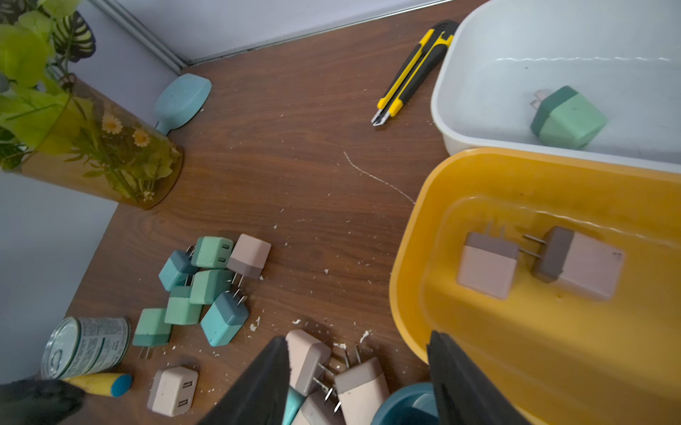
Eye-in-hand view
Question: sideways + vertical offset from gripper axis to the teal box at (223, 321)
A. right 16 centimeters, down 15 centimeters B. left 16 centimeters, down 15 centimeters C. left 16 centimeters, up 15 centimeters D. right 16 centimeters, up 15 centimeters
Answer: B.

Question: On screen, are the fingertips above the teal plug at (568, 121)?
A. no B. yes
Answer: A.

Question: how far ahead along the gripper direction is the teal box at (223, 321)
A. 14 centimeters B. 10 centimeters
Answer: A.

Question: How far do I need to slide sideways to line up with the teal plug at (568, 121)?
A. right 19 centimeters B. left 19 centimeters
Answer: A.

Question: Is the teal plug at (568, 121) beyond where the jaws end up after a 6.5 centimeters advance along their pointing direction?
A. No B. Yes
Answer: B.

